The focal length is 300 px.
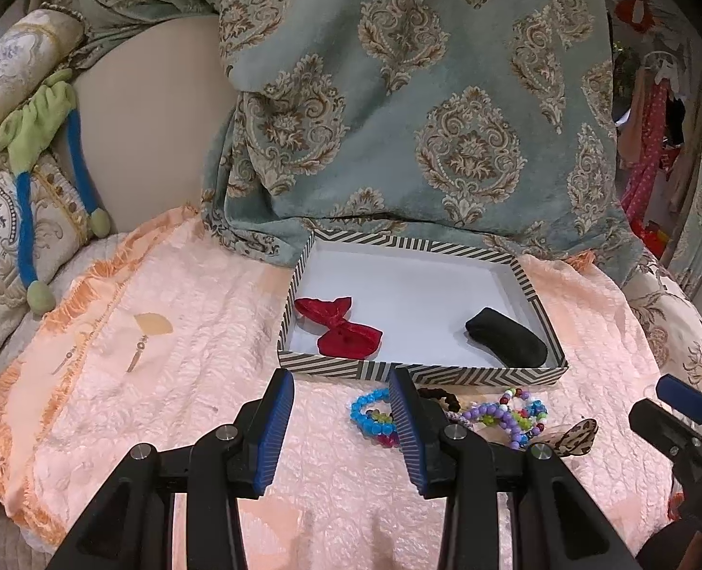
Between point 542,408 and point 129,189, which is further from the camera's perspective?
point 129,189

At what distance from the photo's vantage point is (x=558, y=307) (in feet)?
1.30

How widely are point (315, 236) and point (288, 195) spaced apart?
0.09 meters

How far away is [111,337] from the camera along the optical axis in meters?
0.29

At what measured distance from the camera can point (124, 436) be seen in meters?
0.19

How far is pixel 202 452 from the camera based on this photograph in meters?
0.06

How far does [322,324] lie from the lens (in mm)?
340

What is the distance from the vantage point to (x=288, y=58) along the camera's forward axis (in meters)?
0.33

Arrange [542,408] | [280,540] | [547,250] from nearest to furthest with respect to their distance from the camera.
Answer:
[280,540], [542,408], [547,250]

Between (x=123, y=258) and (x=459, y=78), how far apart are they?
70.1 cm

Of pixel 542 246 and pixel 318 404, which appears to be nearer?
pixel 318 404

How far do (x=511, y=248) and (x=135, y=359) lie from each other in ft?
1.90

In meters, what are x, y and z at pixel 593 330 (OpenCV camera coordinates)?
(0.397, 0.068, 0.357)

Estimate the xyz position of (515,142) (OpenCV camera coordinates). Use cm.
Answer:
(29.9, -26.2, 43.1)

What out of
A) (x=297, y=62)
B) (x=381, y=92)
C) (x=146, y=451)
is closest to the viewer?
(x=146, y=451)

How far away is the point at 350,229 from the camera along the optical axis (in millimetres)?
477

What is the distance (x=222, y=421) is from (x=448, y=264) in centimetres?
38.3

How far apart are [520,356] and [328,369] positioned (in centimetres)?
21.5

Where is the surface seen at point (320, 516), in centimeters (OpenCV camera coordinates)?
(-2.2, 17.8, 17.6)

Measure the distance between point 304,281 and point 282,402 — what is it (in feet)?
0.95

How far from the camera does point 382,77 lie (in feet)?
1.30

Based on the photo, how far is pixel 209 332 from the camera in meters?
0.32
